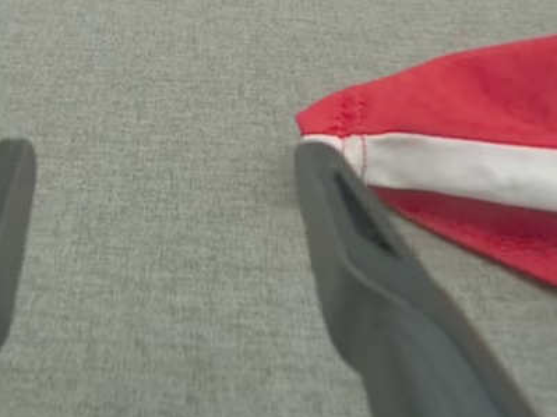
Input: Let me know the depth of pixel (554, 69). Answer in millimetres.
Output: 173 millimetres
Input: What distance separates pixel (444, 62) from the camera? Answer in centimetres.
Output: 18.0 centimetres
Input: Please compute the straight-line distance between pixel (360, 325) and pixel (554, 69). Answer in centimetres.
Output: 11.7 centimetres
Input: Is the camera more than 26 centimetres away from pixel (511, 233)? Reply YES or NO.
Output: NO
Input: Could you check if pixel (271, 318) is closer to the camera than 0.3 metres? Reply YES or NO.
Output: YES
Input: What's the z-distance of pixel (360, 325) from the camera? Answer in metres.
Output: 0.084 metres
